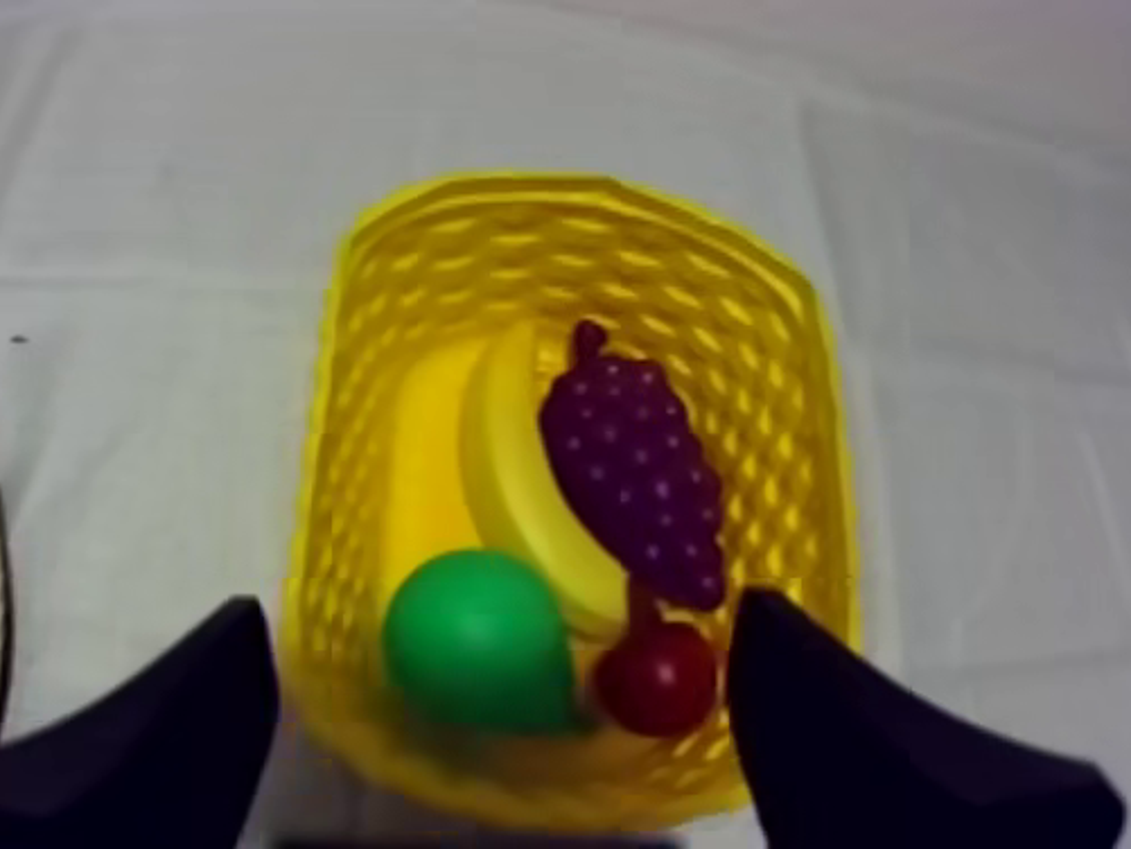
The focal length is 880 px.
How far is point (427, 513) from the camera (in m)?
0.36
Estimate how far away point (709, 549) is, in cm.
33.7
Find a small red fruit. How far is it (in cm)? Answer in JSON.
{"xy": [658, 680], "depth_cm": 31.6}
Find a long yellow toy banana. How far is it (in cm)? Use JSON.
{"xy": [511, 486], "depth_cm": 33.6}
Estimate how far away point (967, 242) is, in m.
0.48
